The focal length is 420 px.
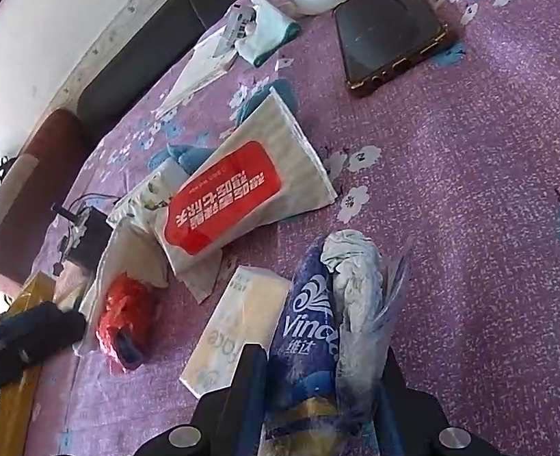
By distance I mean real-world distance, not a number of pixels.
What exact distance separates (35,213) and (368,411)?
1.87m

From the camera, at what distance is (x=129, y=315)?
0.819 ft

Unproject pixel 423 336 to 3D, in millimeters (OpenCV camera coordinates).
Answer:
(50, 38, 138)

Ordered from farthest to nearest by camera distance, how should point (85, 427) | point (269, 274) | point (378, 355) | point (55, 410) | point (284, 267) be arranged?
1. point (55, 410)
2. point (85, 427)
3. point (284, 267)
4. point (269, 274)
5. point (378, 355)

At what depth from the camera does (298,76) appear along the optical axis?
1.106ft

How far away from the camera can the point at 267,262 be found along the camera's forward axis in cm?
22.4

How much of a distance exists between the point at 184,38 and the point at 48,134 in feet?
2.88

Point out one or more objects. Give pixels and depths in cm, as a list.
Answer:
- blue tissue pack (319, 364): 9.9 cm
- red-labelled tissue pack (244, 193): 23.3 cm
- phone (391, 29): 26.4 cm

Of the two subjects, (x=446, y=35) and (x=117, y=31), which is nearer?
(x=446, y=35)

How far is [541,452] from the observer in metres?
0.09

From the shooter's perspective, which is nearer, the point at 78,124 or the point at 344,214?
the point at 344,214

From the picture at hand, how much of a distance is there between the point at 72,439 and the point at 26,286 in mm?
327

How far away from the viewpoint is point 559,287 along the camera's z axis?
0.361 feet

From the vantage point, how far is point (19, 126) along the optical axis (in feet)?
6.85

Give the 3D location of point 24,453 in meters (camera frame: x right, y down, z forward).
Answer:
(-0.282, 0.236, 0.345)

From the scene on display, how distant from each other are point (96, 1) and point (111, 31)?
0.579 feet

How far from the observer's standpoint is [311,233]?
8.41 inches

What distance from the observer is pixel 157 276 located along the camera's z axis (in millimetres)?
290
